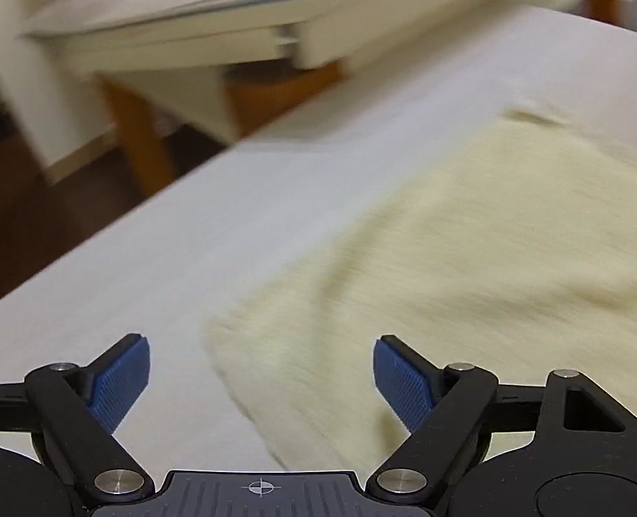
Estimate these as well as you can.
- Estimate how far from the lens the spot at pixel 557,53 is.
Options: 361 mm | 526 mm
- 361 mm
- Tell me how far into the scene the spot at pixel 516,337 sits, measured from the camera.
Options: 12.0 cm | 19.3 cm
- 19.3 cm
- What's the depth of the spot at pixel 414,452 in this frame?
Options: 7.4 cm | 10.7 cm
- 7.4 cm
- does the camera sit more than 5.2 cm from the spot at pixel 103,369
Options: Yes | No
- Yes
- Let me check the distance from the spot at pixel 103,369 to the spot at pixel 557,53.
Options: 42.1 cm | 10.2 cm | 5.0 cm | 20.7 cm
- 42.1 cm
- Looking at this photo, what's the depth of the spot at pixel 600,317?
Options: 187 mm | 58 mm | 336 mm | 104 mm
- 187 mm
